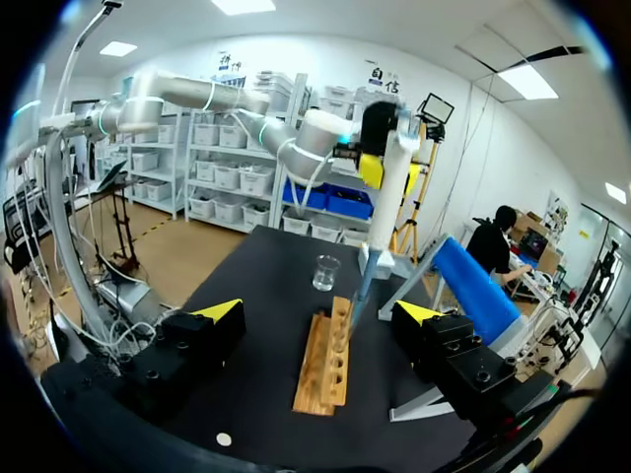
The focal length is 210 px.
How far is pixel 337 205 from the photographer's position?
75.94 inches

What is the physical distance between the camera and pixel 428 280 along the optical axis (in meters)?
2.212

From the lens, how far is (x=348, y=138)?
414mm

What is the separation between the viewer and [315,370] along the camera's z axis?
1.050 feet

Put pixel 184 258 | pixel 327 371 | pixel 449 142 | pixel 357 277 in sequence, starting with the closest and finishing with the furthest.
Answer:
pixel 327 371 → pixel 357 277 → pixel 184 258 → pixel 449 142

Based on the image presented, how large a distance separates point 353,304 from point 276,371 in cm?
20.9

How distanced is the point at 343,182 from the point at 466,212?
1780mm

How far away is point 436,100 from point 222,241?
2457mm

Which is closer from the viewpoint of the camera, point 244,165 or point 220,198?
point 244,165

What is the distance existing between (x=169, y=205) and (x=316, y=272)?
269.6 cm

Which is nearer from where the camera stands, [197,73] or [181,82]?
[181,82]

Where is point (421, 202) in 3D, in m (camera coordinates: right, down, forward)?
(1.049, -0.288, 1.958)

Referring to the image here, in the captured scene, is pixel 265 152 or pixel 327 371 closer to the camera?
pixel 327 371

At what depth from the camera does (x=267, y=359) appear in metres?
0.336

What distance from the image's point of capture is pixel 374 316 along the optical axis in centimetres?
50.5

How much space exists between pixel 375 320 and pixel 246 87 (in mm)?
2771

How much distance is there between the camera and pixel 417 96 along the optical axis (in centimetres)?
189.5

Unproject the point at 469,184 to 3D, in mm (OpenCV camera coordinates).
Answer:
(2005, -610, 2208)

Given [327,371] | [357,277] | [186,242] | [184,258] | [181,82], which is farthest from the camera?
[186,242]

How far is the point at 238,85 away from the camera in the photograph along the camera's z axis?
203.9cm

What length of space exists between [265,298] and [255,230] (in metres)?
0.393

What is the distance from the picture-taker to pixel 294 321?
0.444 metres

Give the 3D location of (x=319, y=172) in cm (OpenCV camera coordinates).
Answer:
(0.0, -12.3, 43.4)
